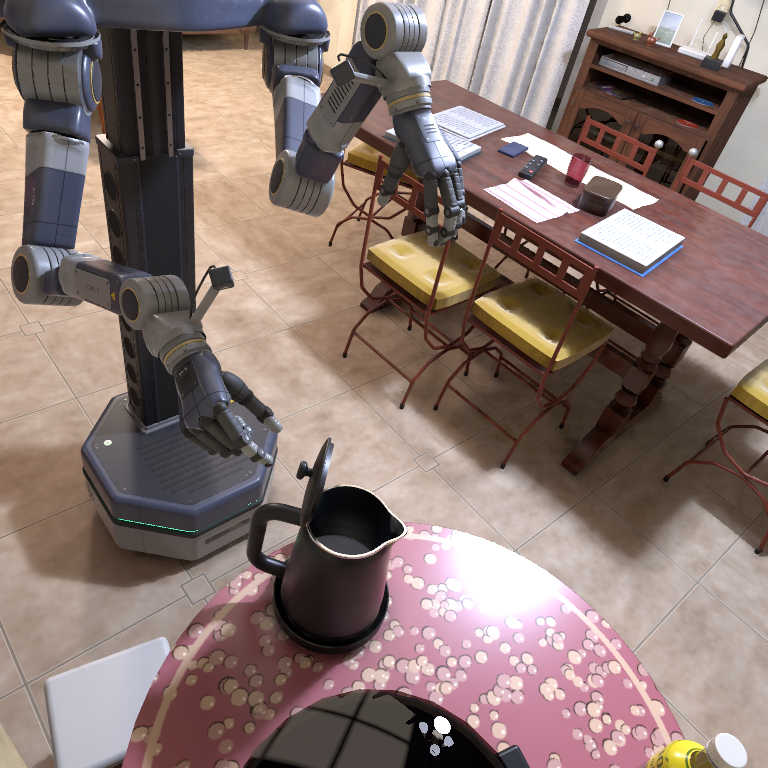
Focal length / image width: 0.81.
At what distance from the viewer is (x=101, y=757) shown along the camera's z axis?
1096mm

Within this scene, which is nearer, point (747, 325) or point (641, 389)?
point (747, 325)

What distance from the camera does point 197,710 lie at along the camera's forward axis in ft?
2.733

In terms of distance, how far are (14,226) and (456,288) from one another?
2.044 m

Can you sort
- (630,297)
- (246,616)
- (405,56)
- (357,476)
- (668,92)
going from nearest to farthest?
(405,56)
(246,616)
(630,297)
(357,476)
(668,92)

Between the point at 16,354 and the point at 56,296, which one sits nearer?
the point at 56,296

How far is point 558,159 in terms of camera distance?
2.419 meters

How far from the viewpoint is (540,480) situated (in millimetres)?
2223

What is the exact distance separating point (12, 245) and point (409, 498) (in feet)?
6.678

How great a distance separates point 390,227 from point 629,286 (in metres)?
1.865

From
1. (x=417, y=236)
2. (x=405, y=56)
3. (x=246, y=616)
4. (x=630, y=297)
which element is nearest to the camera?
(x=405, y=56)

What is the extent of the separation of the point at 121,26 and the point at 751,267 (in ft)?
6.251

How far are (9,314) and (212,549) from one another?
133.6 centimetres

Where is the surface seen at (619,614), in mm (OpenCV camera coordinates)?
(707, 692, 1875)

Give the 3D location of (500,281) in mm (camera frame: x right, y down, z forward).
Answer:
(454, -399, 2434)

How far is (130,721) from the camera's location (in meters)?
1.145

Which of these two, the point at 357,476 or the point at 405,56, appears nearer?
the point at 405,56

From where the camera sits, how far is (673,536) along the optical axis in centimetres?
214.2

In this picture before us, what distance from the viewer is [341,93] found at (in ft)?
2.904

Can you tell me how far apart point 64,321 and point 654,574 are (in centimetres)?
228.7

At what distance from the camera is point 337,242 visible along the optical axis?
319.5 cm

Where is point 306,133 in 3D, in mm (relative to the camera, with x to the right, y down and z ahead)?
(-119, -385, 962)

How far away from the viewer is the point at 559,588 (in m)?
1.076
